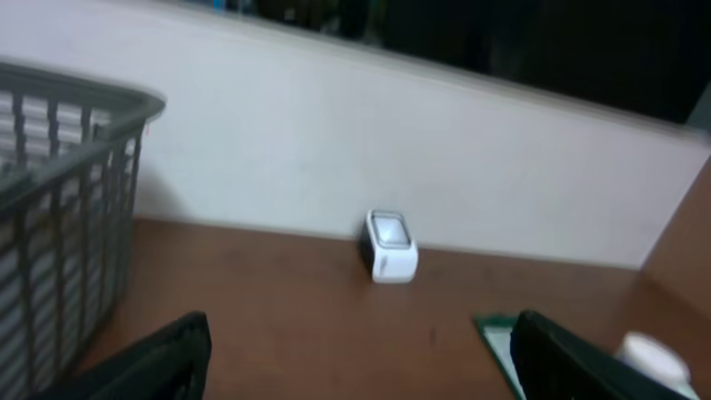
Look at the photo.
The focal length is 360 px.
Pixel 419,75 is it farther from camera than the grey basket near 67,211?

yes

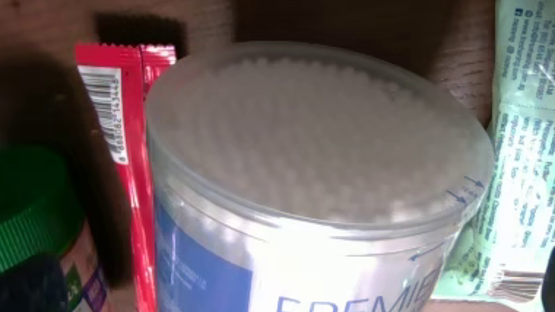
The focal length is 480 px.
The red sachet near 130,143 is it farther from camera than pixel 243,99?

yes

